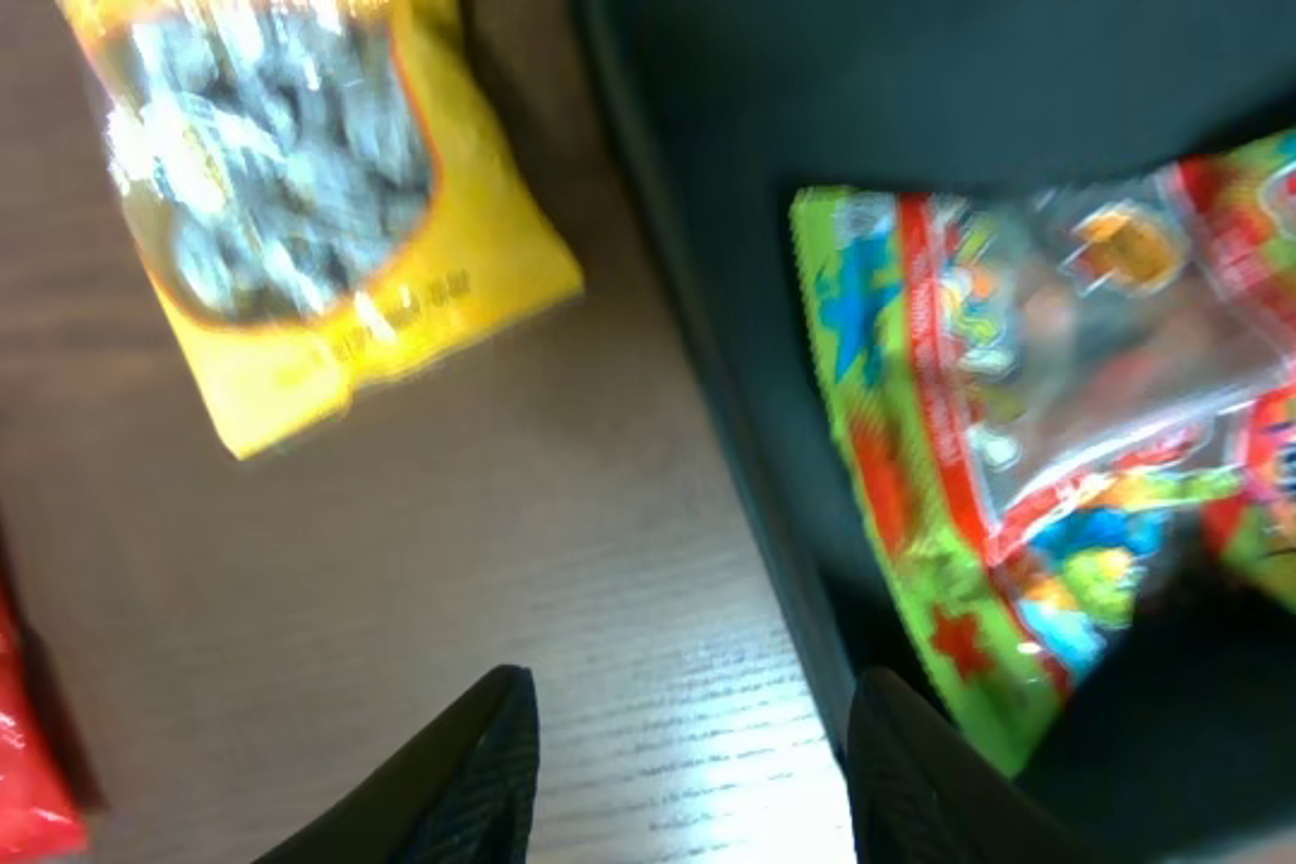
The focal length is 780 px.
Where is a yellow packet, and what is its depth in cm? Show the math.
Position in the image: (349, 241)
Edge pixels: (134, 237), (475, 87)
Span in pixels = sqrt((475 - 134)^2 + (237 - 87)^2) = 373 px
Actual span: about 8.8 cm
Distance from the camera = focal length * actual span / span in pixels = 780 * 8.8 / 373 = 18.4 cm
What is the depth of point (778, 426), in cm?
20.5
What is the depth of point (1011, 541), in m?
0.179
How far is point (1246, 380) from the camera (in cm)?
17.2
